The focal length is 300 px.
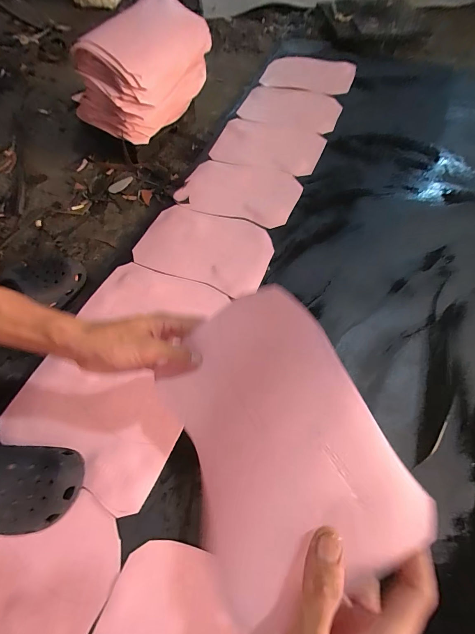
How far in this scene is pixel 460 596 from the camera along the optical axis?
1.173 feet

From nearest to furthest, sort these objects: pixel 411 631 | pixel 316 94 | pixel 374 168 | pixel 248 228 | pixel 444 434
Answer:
pixel 411 631, pixel 444 434, pixel 248 228, pixel 374 168, pixel 316 94

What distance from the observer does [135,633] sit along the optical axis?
0.339 meters

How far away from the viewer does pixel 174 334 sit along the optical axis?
1.117 feet

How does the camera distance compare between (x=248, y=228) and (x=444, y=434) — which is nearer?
(x=444, y=434)

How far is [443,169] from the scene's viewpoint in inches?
28.97

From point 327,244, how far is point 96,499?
0.609m

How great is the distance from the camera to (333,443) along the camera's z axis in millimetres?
217

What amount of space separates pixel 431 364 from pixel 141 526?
523mm

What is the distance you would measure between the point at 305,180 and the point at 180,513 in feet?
2.407

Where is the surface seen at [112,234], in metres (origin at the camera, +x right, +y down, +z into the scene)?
(-0.285, -0.188, 0.675)

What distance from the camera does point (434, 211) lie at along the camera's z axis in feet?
2.196

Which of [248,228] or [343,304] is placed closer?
[343,304]

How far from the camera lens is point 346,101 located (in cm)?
89.1

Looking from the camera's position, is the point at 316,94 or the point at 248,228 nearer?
the point at 248,228

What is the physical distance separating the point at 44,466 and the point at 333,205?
0.722m

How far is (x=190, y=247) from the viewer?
0.633m

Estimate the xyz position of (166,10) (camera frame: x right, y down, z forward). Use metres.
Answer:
(-0.170, -0.727, 0.725)

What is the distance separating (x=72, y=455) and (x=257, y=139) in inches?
33.62

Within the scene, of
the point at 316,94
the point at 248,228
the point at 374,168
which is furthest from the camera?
the point at 316,94

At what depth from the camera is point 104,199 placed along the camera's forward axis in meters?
0.733

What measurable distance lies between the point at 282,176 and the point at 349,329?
43.0 cm

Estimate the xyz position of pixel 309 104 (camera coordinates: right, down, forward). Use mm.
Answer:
(207, -616, 886)
